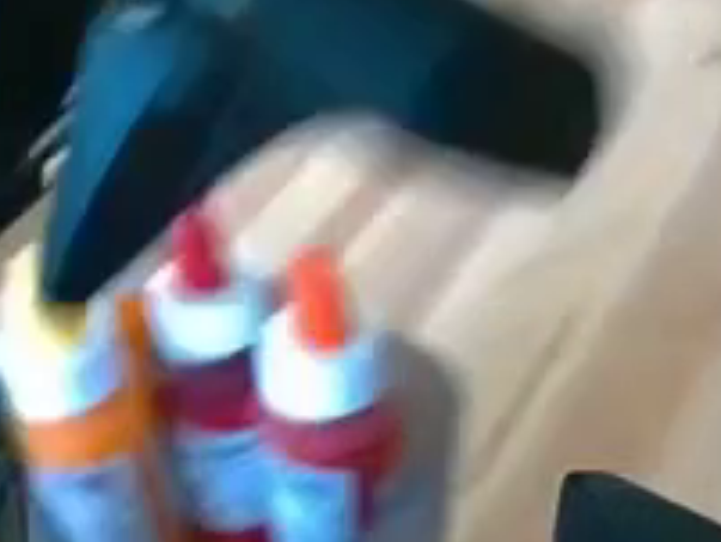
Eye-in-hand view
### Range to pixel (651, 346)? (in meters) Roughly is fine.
It's 0.40 meters away.

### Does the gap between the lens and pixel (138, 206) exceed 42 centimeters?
Nope

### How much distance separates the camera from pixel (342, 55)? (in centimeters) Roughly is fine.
Roughly 17 centimeters.

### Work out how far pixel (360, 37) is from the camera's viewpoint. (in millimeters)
Estimated at 172 millimeters.

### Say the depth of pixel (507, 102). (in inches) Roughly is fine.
The depth is 7 inches.

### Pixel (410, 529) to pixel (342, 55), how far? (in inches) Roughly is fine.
It's about 5 inches.

